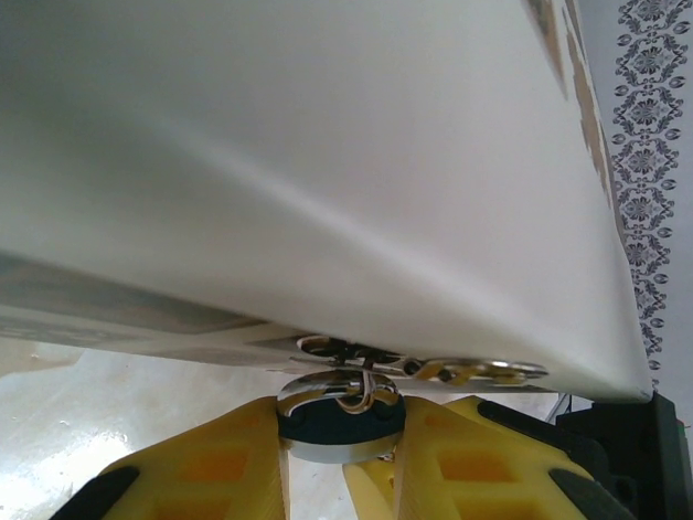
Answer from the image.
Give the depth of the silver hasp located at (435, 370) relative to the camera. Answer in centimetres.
approx. 9.1 cm
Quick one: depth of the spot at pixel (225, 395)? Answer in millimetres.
approx. 166 mm
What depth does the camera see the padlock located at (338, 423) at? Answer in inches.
approx. 3.2 in
